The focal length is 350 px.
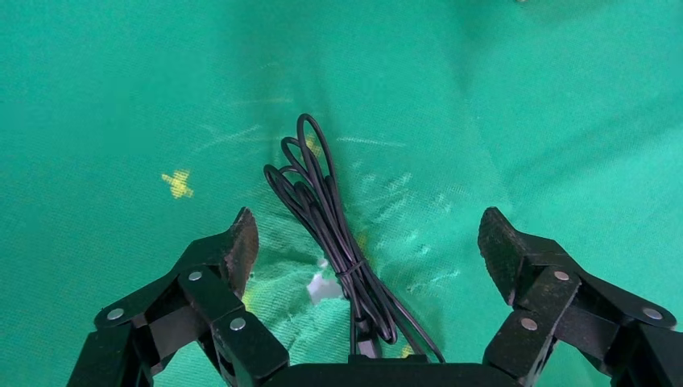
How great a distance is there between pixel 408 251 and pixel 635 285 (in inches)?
5.59

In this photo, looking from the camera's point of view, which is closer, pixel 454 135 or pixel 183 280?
pixel 183 280

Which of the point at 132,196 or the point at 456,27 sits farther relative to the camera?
the point at 456,27

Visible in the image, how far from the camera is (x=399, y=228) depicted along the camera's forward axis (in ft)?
0.611

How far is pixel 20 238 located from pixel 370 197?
0.160 meters

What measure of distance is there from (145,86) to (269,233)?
9.4 cm

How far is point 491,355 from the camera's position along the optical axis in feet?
0.234

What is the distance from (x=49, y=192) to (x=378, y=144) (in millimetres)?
157

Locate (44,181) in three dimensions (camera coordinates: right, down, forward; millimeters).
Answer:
(-135, -7, 157)

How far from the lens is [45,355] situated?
0.149 m

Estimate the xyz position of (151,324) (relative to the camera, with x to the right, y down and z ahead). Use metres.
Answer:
(-0.049, 0.033, 0.089)

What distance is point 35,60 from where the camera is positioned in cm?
16.3

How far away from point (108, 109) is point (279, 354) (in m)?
0.154

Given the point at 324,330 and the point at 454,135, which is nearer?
the point at 324,330

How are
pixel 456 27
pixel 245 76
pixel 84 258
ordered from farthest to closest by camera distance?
pixel 456 27
pixel 245 76
pixel 84 258

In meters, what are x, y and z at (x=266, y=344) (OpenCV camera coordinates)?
(-0.017, 0.032, 0.076)

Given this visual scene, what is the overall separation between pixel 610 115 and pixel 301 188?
0.640ft

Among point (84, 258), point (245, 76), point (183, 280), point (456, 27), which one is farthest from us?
point (456, 27)

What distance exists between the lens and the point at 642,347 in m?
0.081

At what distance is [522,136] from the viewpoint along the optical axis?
0.673 feet

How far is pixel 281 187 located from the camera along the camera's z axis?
17.2cm

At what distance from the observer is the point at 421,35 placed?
20.3cm

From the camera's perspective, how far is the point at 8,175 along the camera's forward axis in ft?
0.507
